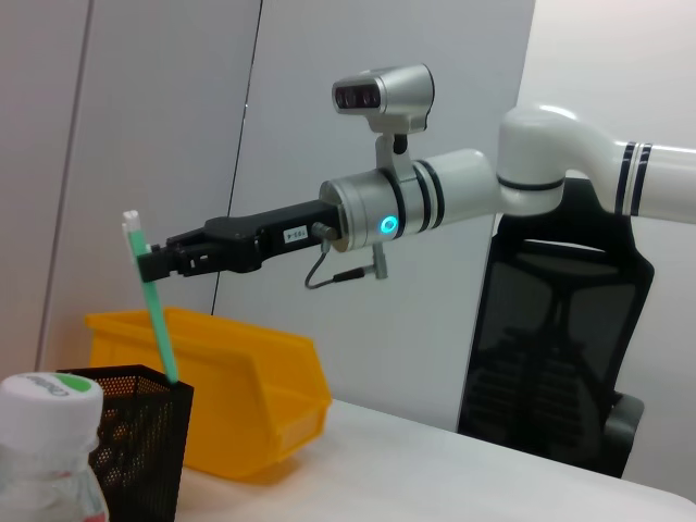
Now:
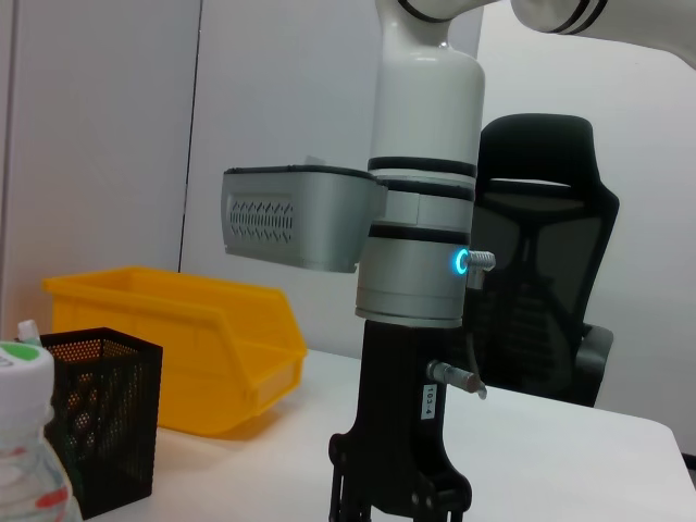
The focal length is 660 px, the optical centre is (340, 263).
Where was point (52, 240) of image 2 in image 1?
[97, 278]
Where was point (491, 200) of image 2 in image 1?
[523, 261]
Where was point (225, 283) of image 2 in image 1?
[257, 328]
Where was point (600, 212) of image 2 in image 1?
[635, 279]
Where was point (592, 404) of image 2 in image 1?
[619, 475]
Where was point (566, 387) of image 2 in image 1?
[594, 457]
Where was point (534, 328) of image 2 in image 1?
[564, 393]
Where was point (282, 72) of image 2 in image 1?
[324, 129]
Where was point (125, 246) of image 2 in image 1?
[164, 287]
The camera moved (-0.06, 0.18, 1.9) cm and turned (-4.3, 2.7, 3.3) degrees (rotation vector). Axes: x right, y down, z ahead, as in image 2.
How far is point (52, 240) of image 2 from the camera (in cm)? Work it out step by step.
In image 1: (97, 278)
Lens distortion: small
Corrected for the turn = (97, 278) rotated by (4.3, -2.7, -3.3) degrees = (61, 243)
Shift in x = 61 − 52 = 9 px, too small to triangulate
Depth ≈ 68.1 cm
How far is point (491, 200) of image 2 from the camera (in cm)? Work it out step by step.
In image 1: (523, 261)
Lens distortion: small
Corrected for the turn = (523, 261) rotated by (4.3, -2.7, -3.3) degrees = (489, 202)
Shift in x = 489 − 491 = -2 px, too small to triangulate
Depth ≈ 196.2 cm
